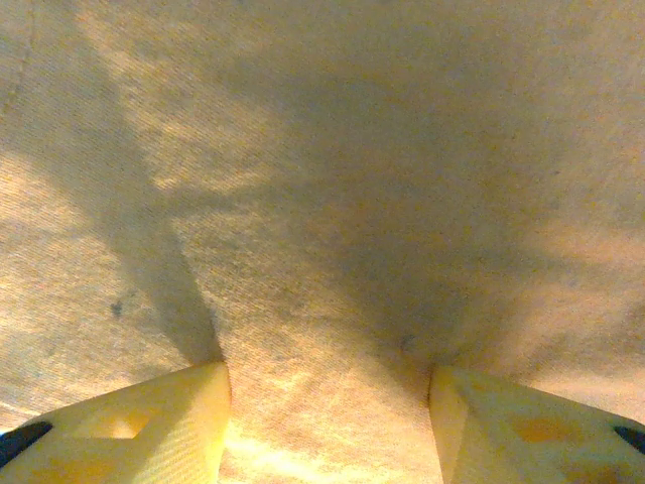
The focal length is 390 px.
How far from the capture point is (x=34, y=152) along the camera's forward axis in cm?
8.0

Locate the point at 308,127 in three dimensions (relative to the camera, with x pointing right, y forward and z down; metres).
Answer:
(-0.003, 0.077, -0.022)

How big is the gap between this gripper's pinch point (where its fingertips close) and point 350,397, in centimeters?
0.9

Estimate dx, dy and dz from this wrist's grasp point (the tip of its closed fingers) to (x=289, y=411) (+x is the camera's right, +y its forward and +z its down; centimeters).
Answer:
(-1.0, 0.7, 0.9)

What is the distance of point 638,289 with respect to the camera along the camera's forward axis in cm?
8.5

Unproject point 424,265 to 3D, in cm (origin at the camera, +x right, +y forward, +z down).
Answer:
(2.2, 8.5, 0.5)

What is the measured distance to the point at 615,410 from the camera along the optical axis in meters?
0.10

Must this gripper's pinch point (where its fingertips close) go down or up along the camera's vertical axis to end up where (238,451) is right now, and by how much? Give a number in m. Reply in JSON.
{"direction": "down", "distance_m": 0.022}

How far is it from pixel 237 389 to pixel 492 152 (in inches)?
3.16

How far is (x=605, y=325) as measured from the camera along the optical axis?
88mm

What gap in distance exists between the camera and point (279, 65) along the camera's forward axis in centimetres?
7.3

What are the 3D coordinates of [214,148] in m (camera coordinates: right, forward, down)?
(-0.022, 0.079, -0.019)

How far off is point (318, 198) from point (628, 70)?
2.43 inches

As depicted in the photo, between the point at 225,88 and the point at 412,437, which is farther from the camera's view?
the point at 412,437

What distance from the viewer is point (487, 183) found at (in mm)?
79

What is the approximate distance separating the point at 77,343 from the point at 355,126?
8.4 cm

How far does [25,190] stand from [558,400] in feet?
0.38

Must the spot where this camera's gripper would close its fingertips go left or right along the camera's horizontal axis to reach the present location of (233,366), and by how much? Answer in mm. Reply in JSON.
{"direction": "left", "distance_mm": 23}

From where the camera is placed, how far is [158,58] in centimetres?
7.3

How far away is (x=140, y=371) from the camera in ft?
0.32

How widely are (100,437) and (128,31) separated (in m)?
0.07

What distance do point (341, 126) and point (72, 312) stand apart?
7.6 cm

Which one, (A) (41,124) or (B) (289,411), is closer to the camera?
(A) (41,124)

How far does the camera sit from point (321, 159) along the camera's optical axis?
0.08 meters
